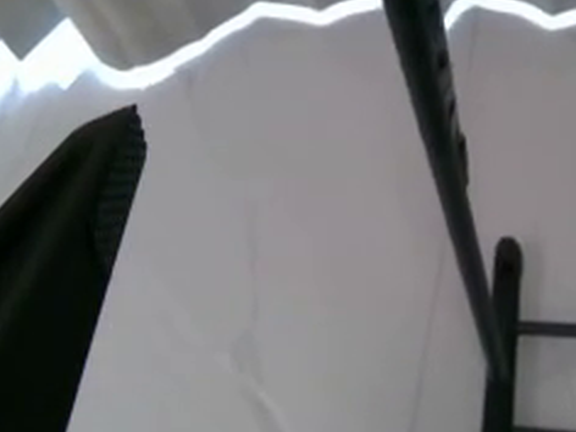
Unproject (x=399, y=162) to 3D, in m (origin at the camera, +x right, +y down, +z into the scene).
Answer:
(0.168, -0.081, 1.171)

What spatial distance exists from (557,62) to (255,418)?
679mm

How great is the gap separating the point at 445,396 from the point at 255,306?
28.9 centimetres

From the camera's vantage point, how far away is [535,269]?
106.3 centimetres

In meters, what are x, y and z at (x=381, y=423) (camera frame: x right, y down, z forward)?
(0.121, 0.259, 1.010)

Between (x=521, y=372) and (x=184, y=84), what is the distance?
2.306ft

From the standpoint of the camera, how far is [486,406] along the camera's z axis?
0.977 metres

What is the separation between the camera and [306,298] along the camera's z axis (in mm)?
1105

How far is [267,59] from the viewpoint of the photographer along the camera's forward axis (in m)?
1.297

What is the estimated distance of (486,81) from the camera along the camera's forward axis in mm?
1190

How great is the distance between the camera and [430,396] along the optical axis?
1008mm

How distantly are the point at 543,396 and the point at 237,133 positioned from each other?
0.597 m

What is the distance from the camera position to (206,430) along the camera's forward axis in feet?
3.506

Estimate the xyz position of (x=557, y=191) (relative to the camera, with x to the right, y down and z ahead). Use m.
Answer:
(0.385, -0.034, 1.093)

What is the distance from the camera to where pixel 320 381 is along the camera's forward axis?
1.054m

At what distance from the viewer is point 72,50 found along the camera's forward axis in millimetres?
1407

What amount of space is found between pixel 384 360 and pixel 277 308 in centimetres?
16.7

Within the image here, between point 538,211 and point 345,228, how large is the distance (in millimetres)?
274
